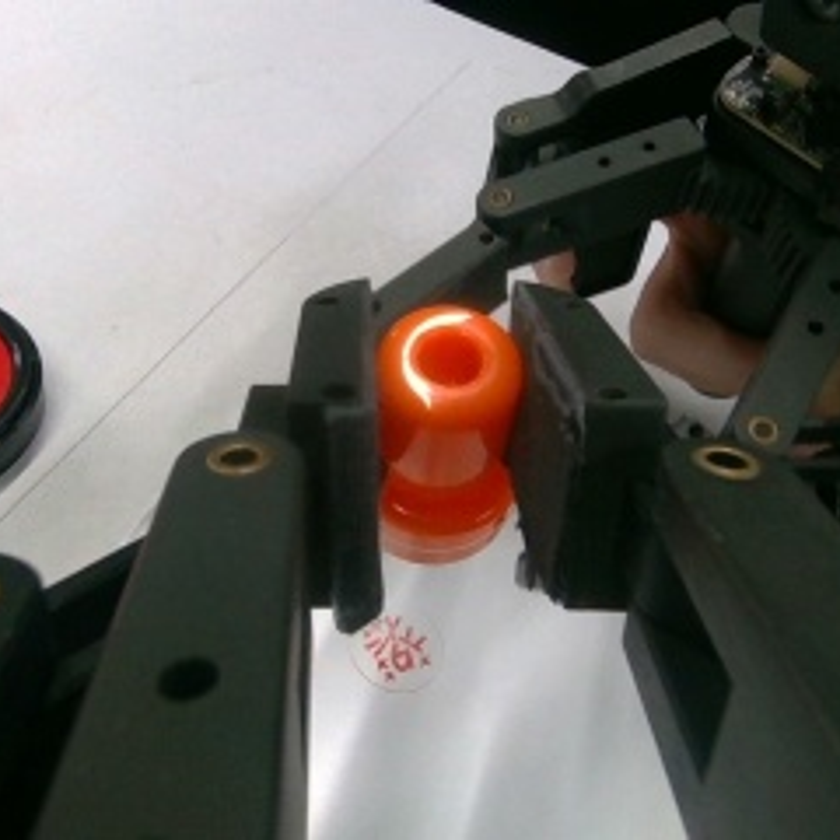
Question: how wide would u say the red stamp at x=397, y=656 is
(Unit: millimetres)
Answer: Approx. 20 mm.

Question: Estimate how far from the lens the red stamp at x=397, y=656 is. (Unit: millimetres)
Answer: Approx. 183 mm.

